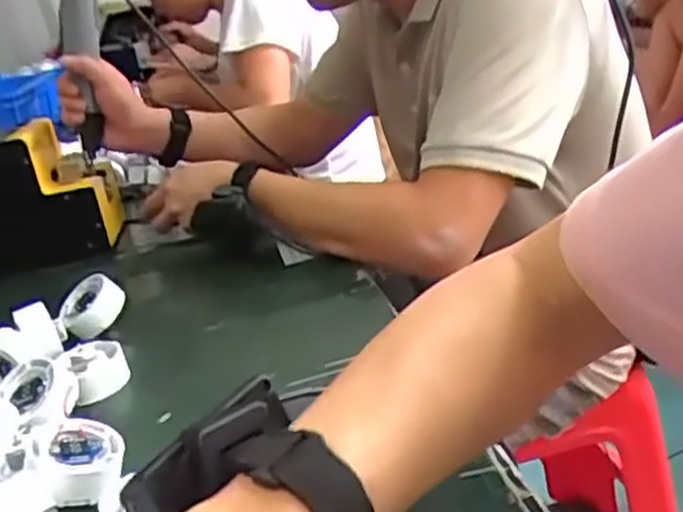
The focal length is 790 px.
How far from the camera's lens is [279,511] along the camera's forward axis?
25.3 centimetres

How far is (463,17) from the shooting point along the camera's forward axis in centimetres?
71.3

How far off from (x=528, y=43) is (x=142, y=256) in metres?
0.442

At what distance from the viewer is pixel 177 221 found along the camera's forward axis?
83.5 centimetres

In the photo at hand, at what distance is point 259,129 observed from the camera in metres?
1.005

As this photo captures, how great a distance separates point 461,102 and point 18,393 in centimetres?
41.5

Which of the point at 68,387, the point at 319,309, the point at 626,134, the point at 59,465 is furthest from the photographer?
the point at 626,134

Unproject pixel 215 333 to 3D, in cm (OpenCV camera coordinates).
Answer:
(-10.2, 6.3, 63.6)

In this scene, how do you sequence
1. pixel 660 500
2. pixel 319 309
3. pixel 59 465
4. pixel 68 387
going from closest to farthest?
pixel 59 465 < pixel 68 387 < pixel 319 309 < pixel 660 500

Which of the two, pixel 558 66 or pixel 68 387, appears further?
pixel 558 66

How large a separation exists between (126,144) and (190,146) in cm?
10.7

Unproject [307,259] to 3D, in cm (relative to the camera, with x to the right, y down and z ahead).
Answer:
(-3.1, 0.3, 73.1)

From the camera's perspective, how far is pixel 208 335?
25.00 inches

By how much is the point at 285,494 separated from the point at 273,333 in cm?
38.9

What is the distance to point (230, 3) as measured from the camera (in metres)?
1.897

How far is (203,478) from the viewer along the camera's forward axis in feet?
0.933

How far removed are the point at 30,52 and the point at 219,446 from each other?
1.880m

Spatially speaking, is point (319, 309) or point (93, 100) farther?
point (93, 100)

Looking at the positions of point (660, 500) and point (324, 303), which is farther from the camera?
point (660, 500)

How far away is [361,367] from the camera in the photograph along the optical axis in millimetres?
320

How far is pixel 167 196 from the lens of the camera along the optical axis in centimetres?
81.7

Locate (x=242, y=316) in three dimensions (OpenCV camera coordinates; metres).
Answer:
(-0.083, 0.051, 0.659)

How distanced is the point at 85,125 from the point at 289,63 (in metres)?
0.736
